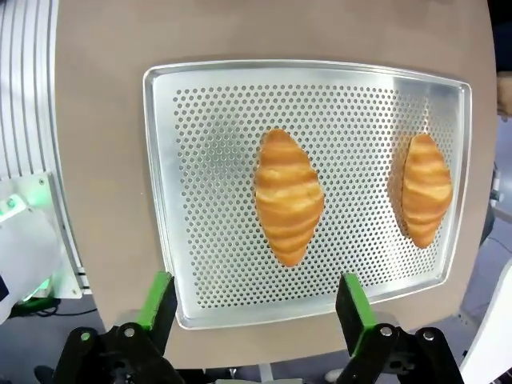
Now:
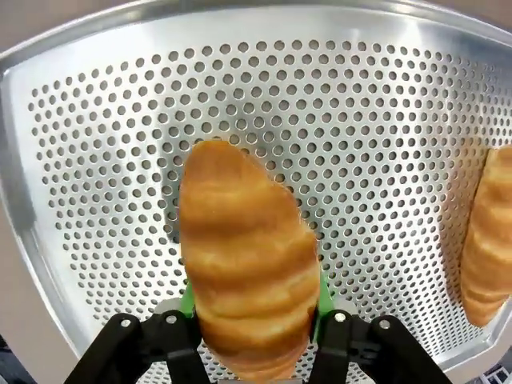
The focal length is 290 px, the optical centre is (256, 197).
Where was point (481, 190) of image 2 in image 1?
[407, 158]
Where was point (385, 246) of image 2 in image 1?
[354, 186]
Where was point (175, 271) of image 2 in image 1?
[247, 194]
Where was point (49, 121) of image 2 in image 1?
[186, 109]
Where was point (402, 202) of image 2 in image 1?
[361, 162]
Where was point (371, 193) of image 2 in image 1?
[345, 156]
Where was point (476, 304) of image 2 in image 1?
[414, 227]
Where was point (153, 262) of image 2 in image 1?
[236, 188]
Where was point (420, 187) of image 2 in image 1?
[371, 155]
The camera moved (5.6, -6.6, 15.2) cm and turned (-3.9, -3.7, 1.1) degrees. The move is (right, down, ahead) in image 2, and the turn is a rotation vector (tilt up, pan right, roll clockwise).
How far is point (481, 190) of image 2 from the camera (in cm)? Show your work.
Match in image 1: (407, 158)
Lens distortion: too large to triangulate
Depth ≈ 14.4 cm
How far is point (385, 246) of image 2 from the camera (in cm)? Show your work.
Match in image 1: (354, 186)
Lens distortion: too large to triangulate
Depth ≈ 16.3 cm
